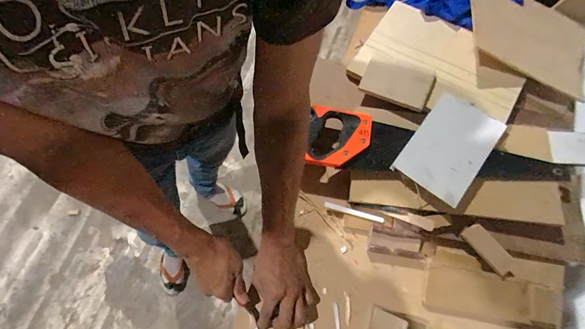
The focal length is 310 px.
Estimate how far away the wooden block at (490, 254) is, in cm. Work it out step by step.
Edges: (466, 227), (513, 276)
Actual size ≈ 11.7 cm
Apparent size = √((513 − 466)² + (276 − 227)²) = 68 px
Distance = focal length × actual size / apparent size = 310 × 11.7 / 68 = 53.3 cm
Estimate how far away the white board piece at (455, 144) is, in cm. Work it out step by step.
Edges: (476, 107), (423, 188)
Actual size ≈ 17.1 cm
Apparent size = √((476 − 423)² + (188 − 107)²) = 97 px
Distance = focal length × actual size / apparent size = 310 × 17.1 / 97 = 54.6 cm
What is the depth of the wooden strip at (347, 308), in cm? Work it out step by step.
Edges: (346, 292), (348, 325)
Actual size ≈ 5.6 cm
Apparent size = √((348 − 346)² + (325 − 292)²) = 33 px
Distance = focal length × actual size / apparent size = 310 × 5.6 / 33 = 52.6 cm
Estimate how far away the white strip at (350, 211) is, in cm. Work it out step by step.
Edges: (323, 204), (384, 221)
Actual size ≈ 11.3 cm
Apparent size = √((384 − 323)² + (221 − 204)²) = 63 px
Distance = focal length × actual size / apparent size = 310 × 11.3 / 63 = 55.6 cm
